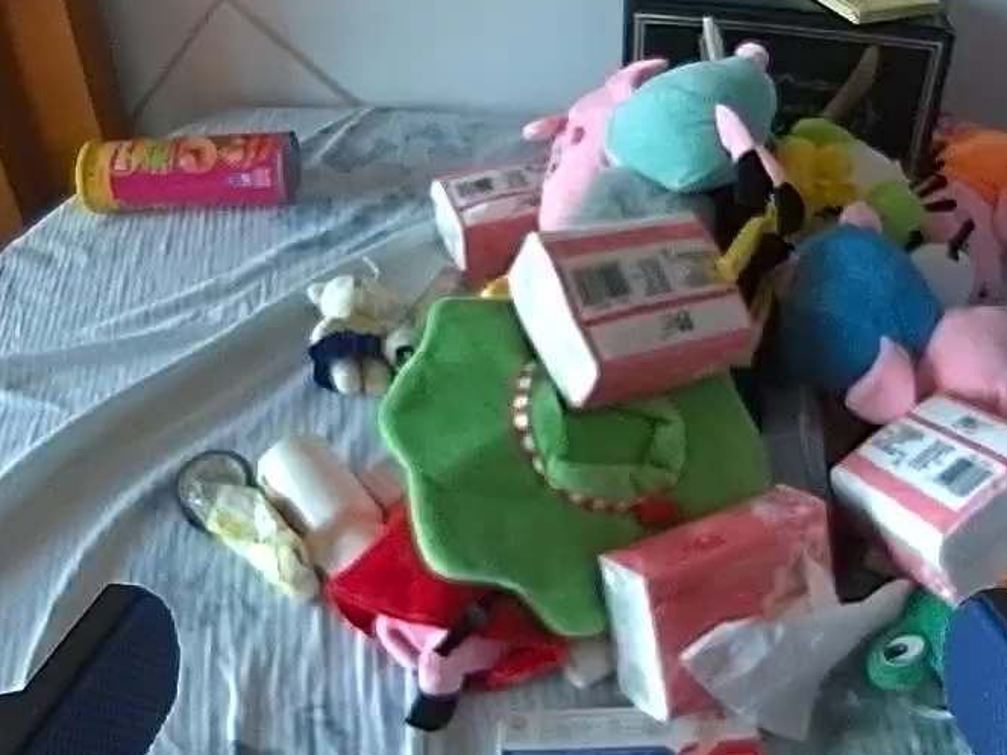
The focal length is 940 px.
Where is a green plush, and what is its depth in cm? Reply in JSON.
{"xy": [660, 129], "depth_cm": 59.0}
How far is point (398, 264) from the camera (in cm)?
75.0
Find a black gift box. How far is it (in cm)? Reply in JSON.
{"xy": [812, 47], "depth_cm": 73.8}
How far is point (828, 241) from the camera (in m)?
0.577
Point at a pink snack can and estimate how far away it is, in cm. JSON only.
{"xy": [197, 170], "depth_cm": 78.7}
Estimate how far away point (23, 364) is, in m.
0.667
